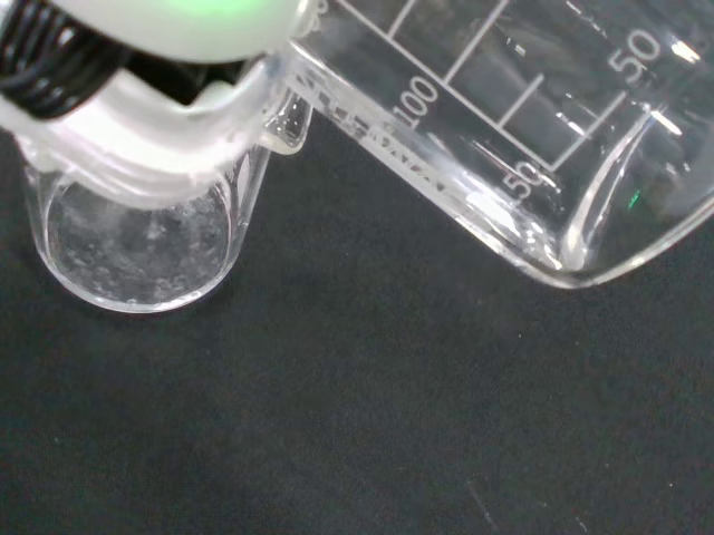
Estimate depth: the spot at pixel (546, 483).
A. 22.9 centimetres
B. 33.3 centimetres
A
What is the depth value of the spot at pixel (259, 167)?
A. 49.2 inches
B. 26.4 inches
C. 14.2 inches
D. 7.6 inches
D
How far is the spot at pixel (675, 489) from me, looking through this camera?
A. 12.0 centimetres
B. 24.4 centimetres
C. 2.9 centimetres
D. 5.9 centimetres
B
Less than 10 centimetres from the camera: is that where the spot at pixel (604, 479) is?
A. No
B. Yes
A
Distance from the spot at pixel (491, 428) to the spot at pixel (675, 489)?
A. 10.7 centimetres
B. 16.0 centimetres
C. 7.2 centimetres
C
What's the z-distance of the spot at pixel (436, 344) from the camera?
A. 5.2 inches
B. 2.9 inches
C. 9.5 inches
C
